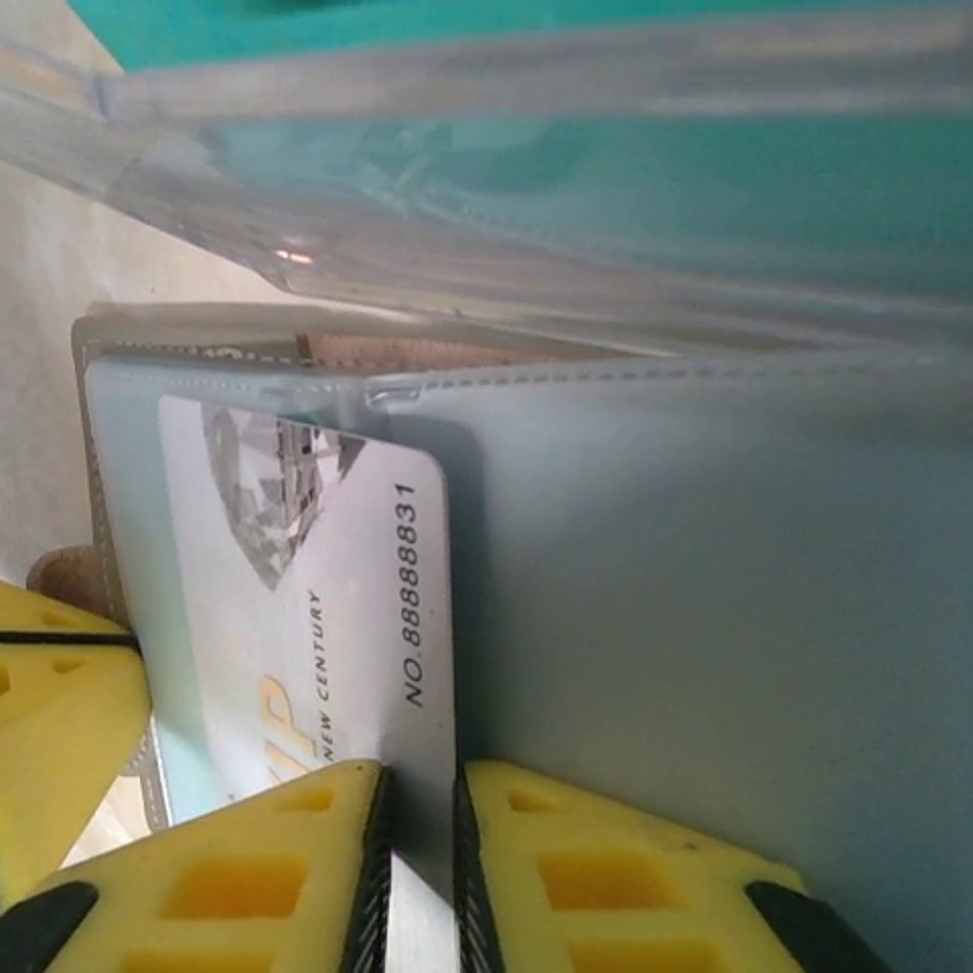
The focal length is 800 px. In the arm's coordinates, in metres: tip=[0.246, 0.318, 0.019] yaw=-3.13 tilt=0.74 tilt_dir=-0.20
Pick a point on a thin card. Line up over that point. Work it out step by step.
Thin card: pixel (313, 556)
Where the gripper would land: (425, 796)
Gap right in the picture ≈ -0.015 m
Gap up in the picture ≈ 0.028 m
Picture right, in the arm's axes = (cos(yaw), sin(yaw)) = (cos(-3.13), sin(-3.13)) = (-1.000, -0.012)
Picture up, in the arm's axes = (-sin(yaw), cos(yaw)) = (0.012, -1.000)
Move = gap right * picture right + gap up * picture up = -0.015 * (-1.000, -0.012) + 0.028 * (0.012, -1.000) = (0.015, -0.028) m
Target = tip + move = (0.246, 0.318) + (0.015, -0.028) = (0.261, 0.290) m
Distance to move = sqrt(0.015^2 + (-0.028)^2) = 0.032 m
Already lined up (within 0.02 m)? 0.032 >= 0.02, so no
